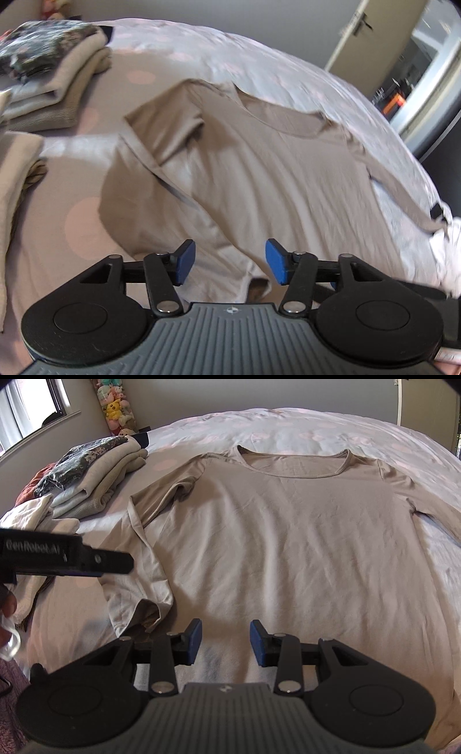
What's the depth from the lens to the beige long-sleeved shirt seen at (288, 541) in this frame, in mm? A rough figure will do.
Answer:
~254 millimeters
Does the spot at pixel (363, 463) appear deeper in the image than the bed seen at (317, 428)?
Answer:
no
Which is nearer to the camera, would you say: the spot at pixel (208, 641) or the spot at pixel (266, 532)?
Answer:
the spot at pixel (208, 641)
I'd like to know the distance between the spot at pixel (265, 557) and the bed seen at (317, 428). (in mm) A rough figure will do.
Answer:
~601 millimeters
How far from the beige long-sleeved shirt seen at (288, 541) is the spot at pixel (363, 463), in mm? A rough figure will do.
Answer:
~296 millimeters
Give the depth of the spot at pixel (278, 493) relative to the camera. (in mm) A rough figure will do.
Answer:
~321 millimeters
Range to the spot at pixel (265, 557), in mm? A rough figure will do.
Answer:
~243 millimeters
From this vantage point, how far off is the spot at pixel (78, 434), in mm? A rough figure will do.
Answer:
~1249 millimeters
